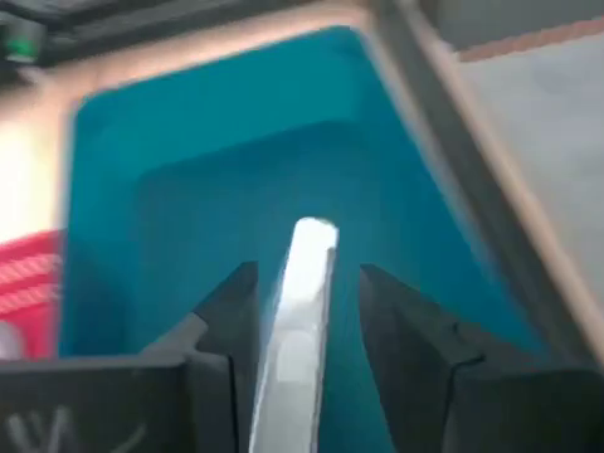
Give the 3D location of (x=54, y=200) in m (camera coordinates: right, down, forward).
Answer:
(-0.187, -0.020, 0.297)

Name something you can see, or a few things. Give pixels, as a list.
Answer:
- card (302, 313)

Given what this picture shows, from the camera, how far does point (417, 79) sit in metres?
0.319

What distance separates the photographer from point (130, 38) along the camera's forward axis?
0.376 meters

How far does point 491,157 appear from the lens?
27.7cm

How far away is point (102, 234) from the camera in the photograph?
23.7 cm

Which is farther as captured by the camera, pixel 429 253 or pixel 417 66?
pixel 417 66

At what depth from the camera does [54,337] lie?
17.2cm

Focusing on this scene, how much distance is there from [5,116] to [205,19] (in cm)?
20.5

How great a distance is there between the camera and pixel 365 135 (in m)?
0.285

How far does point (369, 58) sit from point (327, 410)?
196mm

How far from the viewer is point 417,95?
12.24 inches

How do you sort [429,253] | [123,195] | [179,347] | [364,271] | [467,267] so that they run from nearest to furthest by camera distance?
[179,347]
[364,271]
[467,267]
[429,253]
[123,195]

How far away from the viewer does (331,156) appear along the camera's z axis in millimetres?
284

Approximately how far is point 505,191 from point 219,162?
7.54 inches

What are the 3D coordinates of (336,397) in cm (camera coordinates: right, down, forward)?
(1.8, 8.8, 21.1)

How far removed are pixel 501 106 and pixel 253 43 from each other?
114.7 cm

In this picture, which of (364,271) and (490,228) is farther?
(490,228)
